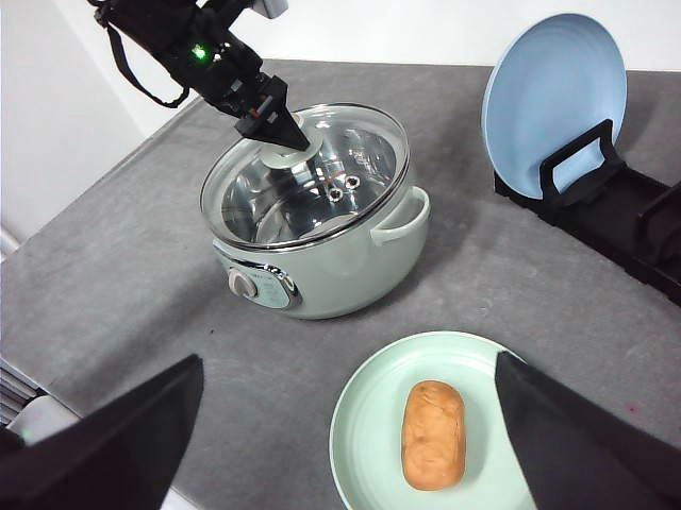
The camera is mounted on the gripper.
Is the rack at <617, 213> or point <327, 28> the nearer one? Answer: rack at <617, 213>
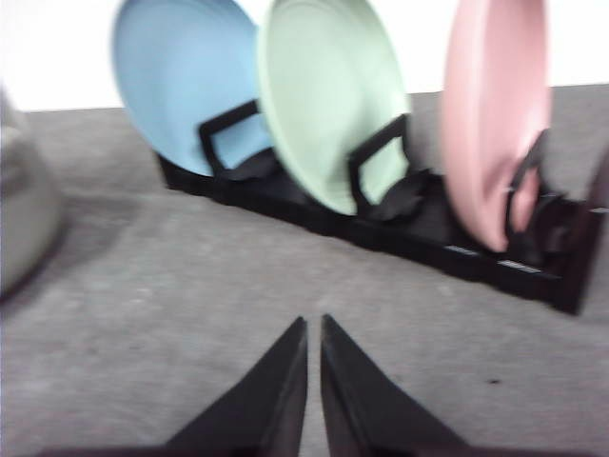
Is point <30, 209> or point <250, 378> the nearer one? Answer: point <250, 378>
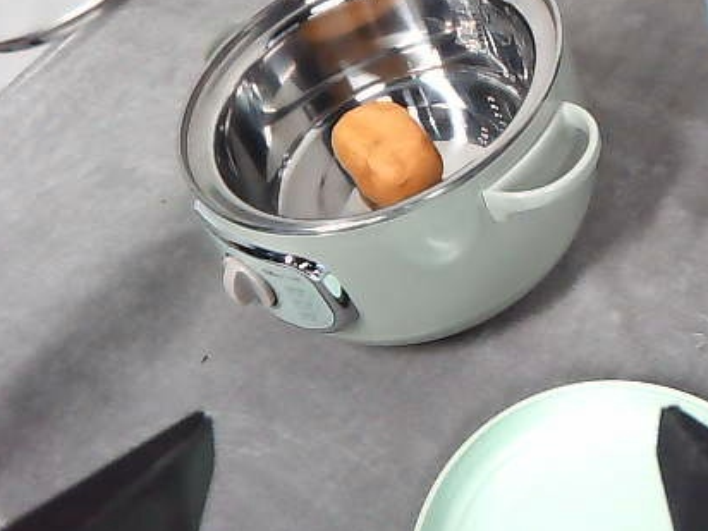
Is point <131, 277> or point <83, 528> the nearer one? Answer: point <83, 528>
